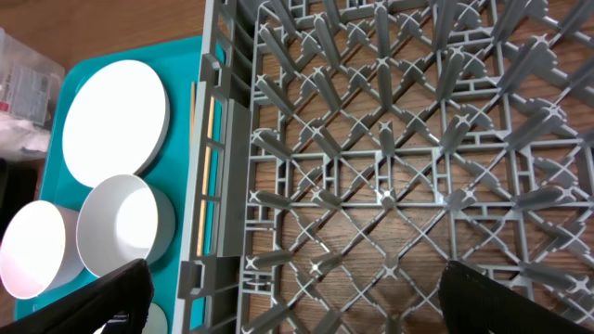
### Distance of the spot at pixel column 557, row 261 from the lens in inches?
9.5 in

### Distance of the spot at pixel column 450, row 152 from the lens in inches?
11.0 in

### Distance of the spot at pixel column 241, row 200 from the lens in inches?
12.8 in

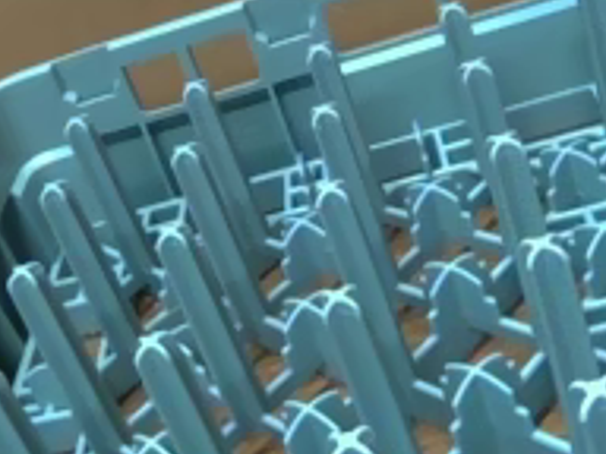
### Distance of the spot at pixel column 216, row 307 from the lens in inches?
13.4 in

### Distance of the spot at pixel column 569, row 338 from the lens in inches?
10.9 in

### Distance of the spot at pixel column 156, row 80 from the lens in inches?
19.1 in

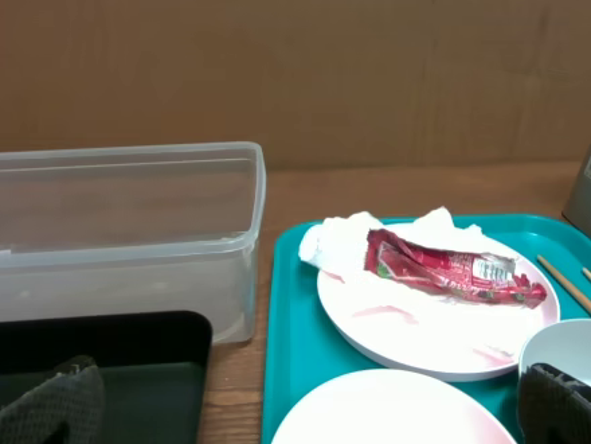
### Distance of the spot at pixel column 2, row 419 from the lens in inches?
2.6 in

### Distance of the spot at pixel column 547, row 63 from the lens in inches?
21.6 in

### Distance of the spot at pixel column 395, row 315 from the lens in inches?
13.3 in

